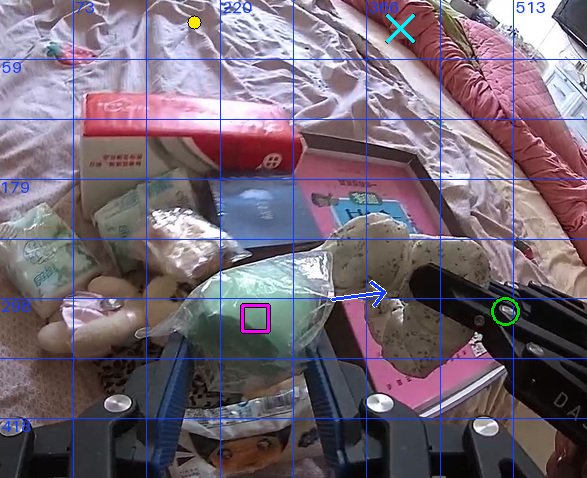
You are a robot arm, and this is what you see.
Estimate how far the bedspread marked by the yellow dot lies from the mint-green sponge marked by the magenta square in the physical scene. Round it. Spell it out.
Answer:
fifty-six centimetres
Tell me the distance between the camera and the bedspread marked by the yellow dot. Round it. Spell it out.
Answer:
fifty centimetres
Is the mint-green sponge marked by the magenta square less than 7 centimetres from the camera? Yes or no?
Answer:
no
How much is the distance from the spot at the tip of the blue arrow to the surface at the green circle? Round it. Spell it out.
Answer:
six centimetres
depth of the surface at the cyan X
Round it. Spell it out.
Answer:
ninety-nine centimetres
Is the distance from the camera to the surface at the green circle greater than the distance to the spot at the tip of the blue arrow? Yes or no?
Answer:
no
